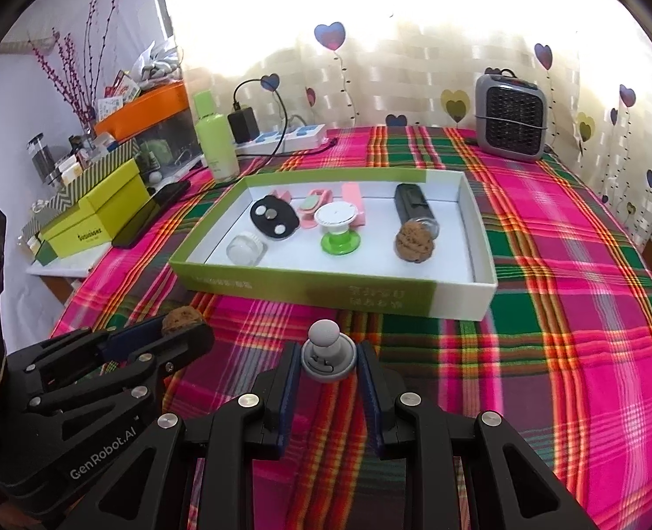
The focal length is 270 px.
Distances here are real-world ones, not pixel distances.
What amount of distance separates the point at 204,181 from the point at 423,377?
44.9cm

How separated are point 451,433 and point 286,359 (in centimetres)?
6.6

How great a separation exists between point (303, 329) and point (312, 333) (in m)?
0.07

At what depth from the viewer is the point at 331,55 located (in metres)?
0.42

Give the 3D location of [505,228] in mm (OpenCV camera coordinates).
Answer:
(168, -36, 212)

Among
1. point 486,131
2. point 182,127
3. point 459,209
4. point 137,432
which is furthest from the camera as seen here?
point 182,127

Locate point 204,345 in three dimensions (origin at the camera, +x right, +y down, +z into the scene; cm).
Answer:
(-6.8, 4.4, 13.4)

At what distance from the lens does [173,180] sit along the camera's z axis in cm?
50.9

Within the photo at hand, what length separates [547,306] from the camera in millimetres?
146

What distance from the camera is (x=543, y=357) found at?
121 mm

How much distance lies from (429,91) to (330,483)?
61.9 centimetres

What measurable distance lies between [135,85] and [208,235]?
0.49 metres

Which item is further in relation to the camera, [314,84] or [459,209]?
[314,84]

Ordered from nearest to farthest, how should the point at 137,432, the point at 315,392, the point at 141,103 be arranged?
the point at 137,432 → the point at 315,392 → the point at 141,103

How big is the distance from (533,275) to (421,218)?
10.5 cm

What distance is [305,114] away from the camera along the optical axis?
0.54 meters

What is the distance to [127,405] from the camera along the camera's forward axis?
0.06 m

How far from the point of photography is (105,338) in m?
0.11

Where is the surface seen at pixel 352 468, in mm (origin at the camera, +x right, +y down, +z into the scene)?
(13, 100, 106)

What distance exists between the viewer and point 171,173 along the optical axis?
21.28 inches

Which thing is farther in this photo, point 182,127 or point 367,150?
point 182,127

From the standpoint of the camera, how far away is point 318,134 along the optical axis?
42.9 cm

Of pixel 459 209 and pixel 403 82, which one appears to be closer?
pixel 459 209
